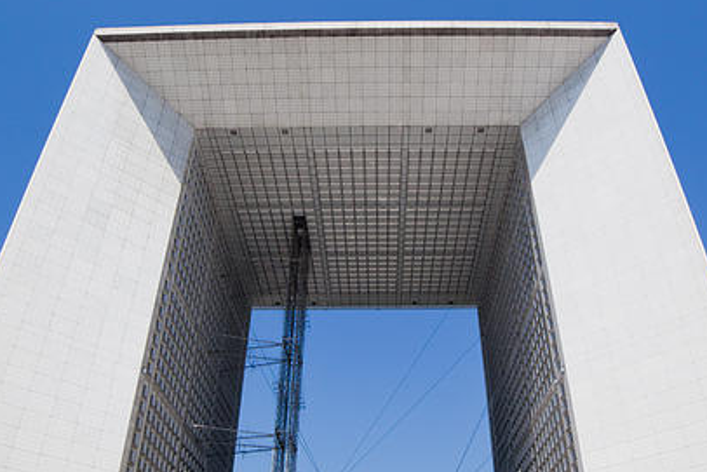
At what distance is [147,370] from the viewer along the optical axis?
144 feet

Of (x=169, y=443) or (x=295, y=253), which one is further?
(x=295, y=253)

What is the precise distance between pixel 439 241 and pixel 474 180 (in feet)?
33.8

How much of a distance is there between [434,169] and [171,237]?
2378cm

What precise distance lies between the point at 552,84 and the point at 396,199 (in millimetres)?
17818

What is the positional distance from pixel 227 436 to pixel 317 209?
28.4 meters

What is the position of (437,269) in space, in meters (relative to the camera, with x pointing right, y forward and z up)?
(9.68, 71.87, -3.70)

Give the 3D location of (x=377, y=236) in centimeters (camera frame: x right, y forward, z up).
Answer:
(256, 6659, 5)

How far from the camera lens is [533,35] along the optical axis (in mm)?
48593

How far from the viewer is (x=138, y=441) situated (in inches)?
1710

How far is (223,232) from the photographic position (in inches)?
2550

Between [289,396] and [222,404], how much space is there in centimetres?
1064

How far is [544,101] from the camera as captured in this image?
52.1 m

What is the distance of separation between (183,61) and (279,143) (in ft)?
33.1

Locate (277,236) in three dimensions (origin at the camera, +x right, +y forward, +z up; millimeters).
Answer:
(-7870, 67164, 50)

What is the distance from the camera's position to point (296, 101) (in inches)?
2022

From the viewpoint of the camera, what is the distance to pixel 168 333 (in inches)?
1915

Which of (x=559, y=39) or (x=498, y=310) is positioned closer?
(x=559, y=39)

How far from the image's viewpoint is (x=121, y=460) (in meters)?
39.4

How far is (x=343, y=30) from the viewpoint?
48083mm

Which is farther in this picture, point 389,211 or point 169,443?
point 389,211
